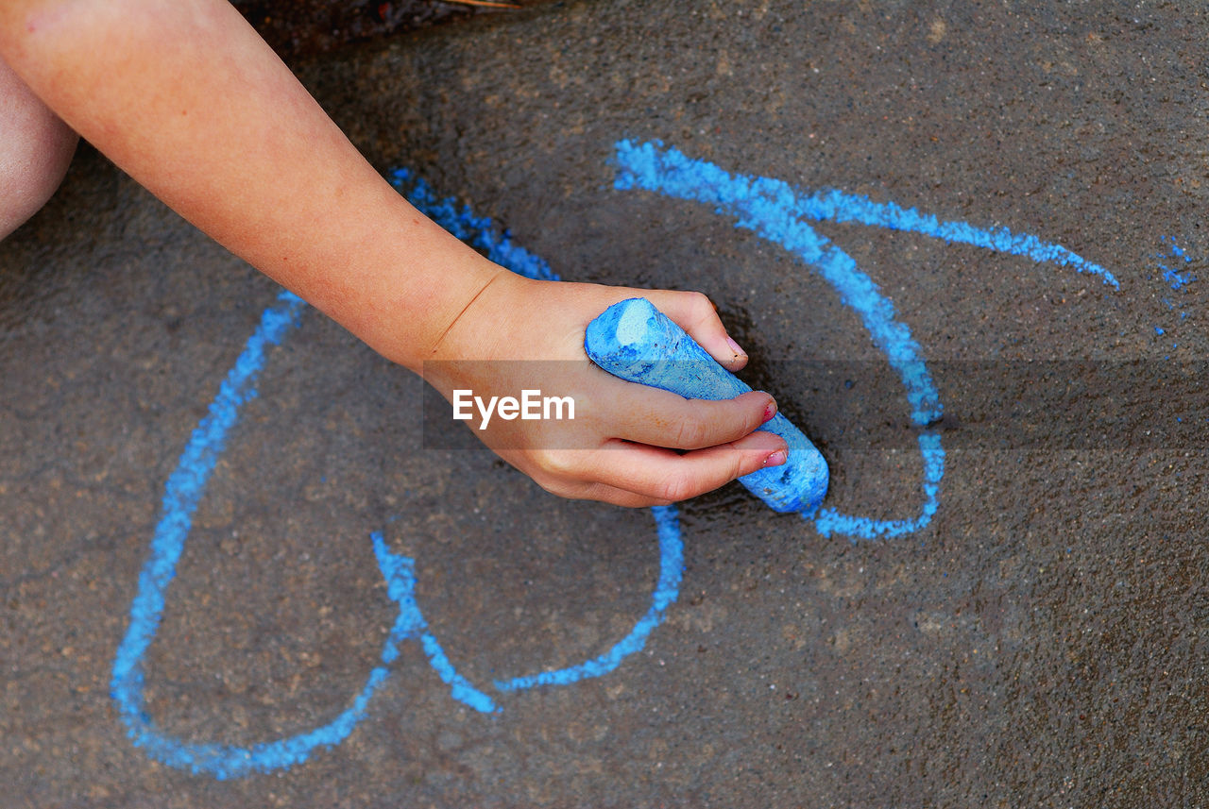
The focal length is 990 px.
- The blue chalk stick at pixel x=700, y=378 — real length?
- 0.090 metres
